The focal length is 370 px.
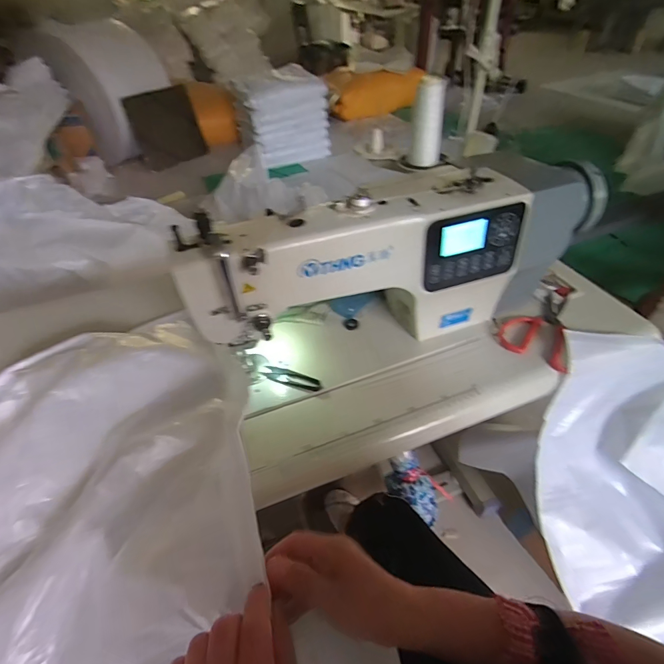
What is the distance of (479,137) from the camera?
79.1 cm

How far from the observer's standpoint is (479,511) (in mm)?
1094

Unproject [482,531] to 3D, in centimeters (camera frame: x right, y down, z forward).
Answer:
(43.2, 57.3, 107.3)

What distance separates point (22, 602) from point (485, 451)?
2.875 feet

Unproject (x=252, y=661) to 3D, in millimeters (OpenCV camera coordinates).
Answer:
(-55, 228, 259)

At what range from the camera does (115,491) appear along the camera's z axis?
428 millimetres

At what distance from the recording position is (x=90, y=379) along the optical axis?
0.506m

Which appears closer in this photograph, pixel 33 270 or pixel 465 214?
pixel 465 214

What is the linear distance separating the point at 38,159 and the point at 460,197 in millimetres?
2305

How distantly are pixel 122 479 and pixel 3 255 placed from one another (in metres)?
1.199

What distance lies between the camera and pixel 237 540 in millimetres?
339

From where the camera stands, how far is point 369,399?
537mm

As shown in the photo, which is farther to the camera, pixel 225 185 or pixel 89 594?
pixel 225 185

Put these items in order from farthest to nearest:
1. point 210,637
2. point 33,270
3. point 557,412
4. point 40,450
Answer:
point 33,270
point 557,412
point 40,450
point 210,637

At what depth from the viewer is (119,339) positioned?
579 mm

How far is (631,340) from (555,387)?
15.8 cm

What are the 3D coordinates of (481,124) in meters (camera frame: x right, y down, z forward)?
(0.307, -0.429, 0.771)

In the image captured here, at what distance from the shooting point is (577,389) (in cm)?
57.5

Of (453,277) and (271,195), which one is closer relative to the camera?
(453,277)

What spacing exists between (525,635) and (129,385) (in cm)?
52.3

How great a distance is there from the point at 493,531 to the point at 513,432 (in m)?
0.445

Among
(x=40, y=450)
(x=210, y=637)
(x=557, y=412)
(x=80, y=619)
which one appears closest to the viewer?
(x=210, y=637)

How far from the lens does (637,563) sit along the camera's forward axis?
590 millimetres
